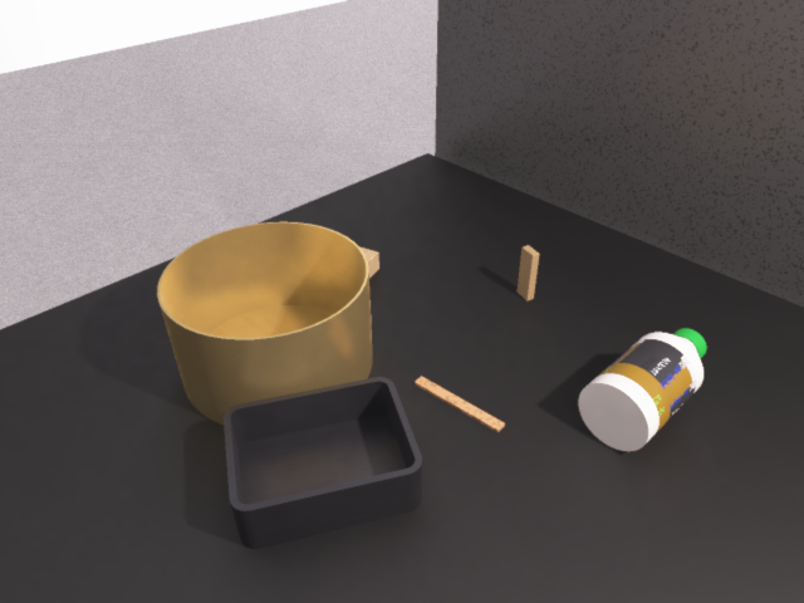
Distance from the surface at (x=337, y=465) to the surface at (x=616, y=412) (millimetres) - 217 millimetres
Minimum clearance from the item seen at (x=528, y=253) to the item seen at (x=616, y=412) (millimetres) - 132 millimetres
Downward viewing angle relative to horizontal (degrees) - 36 deg
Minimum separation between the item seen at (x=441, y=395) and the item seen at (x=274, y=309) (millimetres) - 43 millimetres
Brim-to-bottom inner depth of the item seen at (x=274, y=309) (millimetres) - 96 millimetres
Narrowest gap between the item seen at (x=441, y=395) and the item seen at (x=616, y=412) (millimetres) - 61 millimetres
